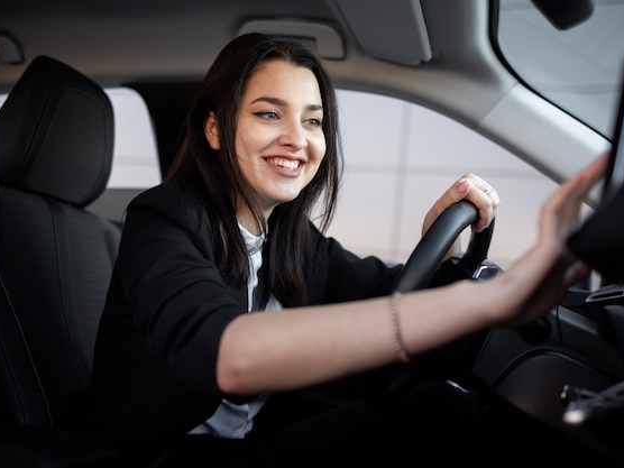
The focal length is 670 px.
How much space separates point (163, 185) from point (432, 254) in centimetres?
44

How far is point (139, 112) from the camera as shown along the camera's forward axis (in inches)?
106

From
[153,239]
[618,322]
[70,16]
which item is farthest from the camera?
[70,16]

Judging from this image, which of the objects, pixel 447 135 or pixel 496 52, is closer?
pixel 496 52

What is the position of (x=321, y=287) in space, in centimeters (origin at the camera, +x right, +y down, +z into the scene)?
(2, 12, 145)

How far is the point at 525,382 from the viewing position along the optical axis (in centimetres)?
113

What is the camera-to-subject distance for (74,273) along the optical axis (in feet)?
4.96

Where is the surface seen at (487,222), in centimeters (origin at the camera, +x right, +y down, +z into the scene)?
(30, -2, 117)

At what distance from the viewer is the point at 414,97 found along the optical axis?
5.53 feet

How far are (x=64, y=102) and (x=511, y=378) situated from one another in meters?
1.07

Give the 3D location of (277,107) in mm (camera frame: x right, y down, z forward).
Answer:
(-62, -229, 1215)

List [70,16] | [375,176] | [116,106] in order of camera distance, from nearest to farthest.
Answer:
[70,16] < [116,106] < [375,176]

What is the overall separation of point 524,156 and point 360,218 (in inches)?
77.2

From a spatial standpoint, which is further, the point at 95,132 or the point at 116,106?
the point at 116,106

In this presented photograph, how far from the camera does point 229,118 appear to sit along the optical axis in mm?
1207

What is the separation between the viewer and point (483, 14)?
140 centimetres

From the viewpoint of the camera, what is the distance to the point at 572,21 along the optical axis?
3.71 feet

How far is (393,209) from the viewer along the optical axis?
343 centimetres

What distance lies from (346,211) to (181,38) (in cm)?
121

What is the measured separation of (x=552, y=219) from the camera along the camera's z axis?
0.58m

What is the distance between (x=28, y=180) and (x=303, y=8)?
764 millimetres

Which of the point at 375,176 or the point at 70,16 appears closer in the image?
the point at 70,16

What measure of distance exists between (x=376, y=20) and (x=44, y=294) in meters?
0.92
